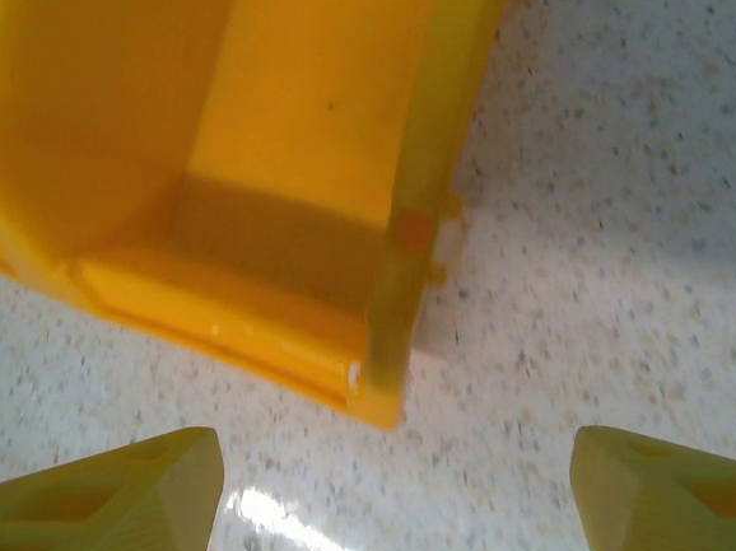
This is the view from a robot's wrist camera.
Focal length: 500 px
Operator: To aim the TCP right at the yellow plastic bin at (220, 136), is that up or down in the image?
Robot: Move up in the image.
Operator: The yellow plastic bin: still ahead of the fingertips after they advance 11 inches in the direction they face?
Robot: no
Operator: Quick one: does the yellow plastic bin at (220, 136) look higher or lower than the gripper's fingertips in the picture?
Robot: In the picture, the yellow plastic bin at (220, 136) appears higher than the gripper's fingertips.
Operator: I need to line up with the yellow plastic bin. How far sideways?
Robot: It's 2.5 inches left.
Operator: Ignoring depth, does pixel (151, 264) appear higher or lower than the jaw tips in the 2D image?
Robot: Pixel (151, 264) is higher in the 2D image.
